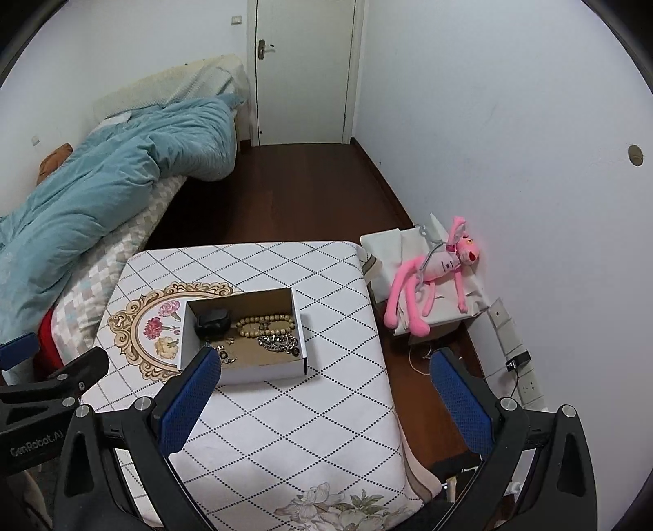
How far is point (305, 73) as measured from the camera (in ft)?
5.211

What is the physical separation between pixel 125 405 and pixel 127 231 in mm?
492

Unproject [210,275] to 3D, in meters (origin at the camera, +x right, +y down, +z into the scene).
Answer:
(-0.234, -0.004, 0.482)

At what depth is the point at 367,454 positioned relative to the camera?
0.288 metres

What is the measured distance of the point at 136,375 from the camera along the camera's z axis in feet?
1.067

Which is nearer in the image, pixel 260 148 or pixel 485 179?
pixel 485 179

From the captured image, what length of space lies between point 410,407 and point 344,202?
116.8 cm

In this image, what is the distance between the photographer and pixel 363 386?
35.7 cm

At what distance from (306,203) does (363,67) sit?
1325 mm

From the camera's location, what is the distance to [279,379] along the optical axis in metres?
0.354

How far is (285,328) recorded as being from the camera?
415 mm

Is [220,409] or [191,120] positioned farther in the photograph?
[191,120]

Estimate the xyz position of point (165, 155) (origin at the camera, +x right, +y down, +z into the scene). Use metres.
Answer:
(-0.544, -0.420, 0.662)

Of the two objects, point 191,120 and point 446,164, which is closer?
point 446,164

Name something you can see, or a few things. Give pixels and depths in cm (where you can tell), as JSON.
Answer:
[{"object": "open white cardboard box", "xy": [298, 339]}, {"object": "white door", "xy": [304, 70], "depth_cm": 156.3}, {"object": "wooden bead bracelet", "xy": [266, 325]}, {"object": "black case", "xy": [212, 321], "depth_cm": 35.7}, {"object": "blue duvet", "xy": [102, 192]}, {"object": "diamond-pattern cloth", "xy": [285, 413], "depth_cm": 32.4}]

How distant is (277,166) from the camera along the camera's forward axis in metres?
1.776

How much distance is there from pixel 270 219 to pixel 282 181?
43.6 cm

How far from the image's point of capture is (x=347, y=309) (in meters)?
0.449
